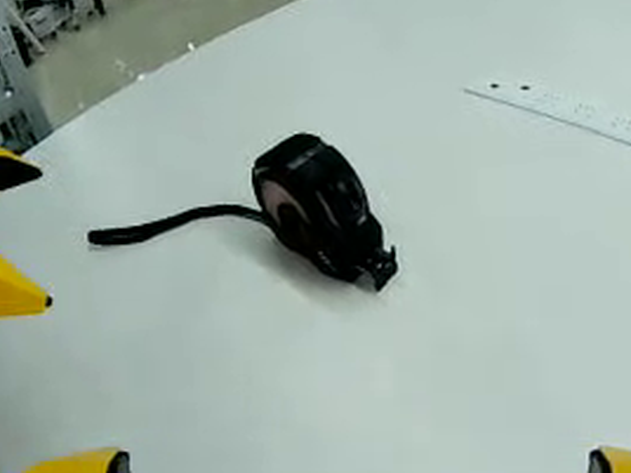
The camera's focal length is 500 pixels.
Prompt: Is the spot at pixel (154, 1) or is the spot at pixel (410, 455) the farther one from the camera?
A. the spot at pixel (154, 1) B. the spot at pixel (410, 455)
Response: A. the spot at pixel (154, 1)

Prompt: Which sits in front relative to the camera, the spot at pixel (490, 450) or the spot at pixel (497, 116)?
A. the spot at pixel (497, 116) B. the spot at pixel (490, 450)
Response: B. the spot at pixel (490, 450)

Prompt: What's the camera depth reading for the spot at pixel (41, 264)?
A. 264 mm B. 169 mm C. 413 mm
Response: C. 413 mm

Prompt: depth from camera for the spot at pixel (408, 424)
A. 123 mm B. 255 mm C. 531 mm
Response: B. 255 mm

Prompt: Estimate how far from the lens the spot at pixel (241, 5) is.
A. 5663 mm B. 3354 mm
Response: B. 3354 mm

